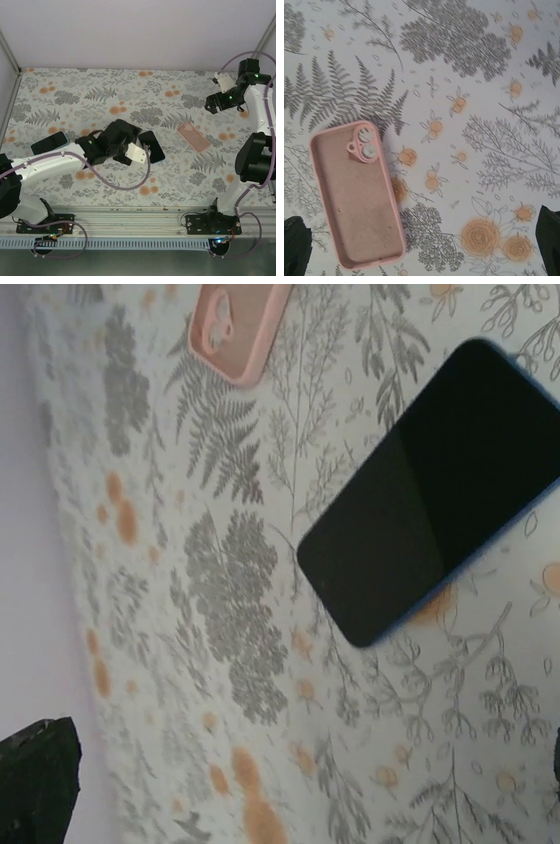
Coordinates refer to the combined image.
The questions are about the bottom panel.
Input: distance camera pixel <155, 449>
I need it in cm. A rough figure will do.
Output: 41 centimeters.
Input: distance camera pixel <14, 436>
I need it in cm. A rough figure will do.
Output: 59 centimeters.
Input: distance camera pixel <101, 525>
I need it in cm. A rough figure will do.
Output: 50 centimeters.
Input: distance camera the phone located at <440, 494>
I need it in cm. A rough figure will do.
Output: 22 centimeters.
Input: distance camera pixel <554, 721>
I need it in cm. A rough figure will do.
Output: 20 centimeters.
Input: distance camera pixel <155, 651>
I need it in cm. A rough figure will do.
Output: 44 centimeters.
